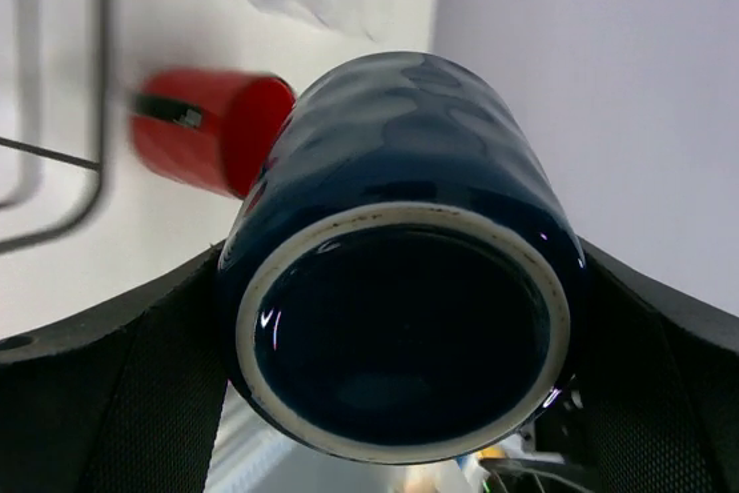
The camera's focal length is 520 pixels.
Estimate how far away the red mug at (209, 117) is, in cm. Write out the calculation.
Physical size ≈ 7.8 cm
Opposite edges: (191, 184), (222, 71)
Apparent size = √((222 − 191)² + (184 − 71)²) = 117 px
Depth = focal length × physical size ÷ apparent size = 520 × 7.8 ÷ 117 = 34.7 cm
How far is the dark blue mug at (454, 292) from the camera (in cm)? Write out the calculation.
Physical size ≈ 7.9 cm
Opposite edges: (253, 188), (572, 353)
Apparent size = √((572 − 253)² + (353 − 188)²) = 359 px
Depth = focal length × physical size ÷ apparent size = 520 × 7.9 ÷ 359 = 11.4 cm
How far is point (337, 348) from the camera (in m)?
0.114
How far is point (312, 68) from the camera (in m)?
0.539
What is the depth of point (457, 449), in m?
0.125
